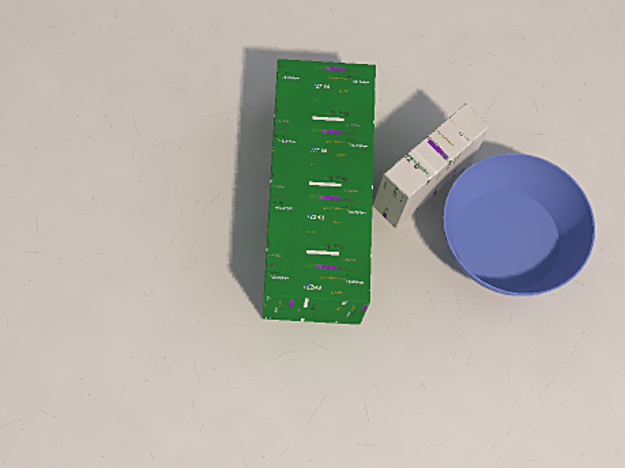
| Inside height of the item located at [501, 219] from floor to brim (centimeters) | 3.4cm |
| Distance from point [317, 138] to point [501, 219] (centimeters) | 15.8cm |
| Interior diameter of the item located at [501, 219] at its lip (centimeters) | 10.8cm |
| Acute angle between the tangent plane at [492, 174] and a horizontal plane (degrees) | 66 degrees |
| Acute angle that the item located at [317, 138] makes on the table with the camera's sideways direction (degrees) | 88 degrees |
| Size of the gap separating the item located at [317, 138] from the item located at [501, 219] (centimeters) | 5.4cm |
